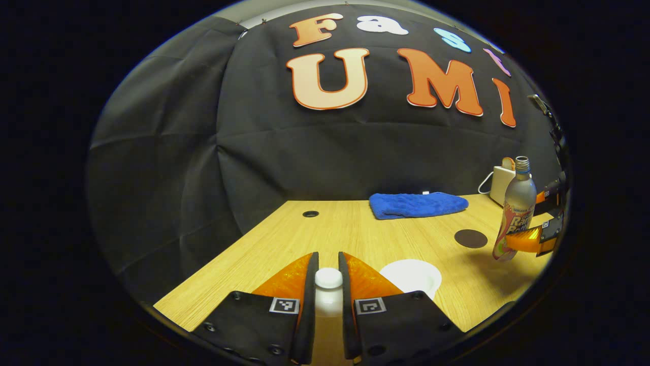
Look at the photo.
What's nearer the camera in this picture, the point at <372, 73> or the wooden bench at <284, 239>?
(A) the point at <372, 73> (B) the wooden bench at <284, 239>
B
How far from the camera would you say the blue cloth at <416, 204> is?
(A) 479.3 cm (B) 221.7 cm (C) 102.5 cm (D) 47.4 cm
D
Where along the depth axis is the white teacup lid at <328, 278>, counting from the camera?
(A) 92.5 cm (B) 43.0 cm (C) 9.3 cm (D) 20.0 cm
C
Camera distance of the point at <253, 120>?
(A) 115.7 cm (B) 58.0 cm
B
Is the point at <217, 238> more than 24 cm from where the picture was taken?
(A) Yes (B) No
A
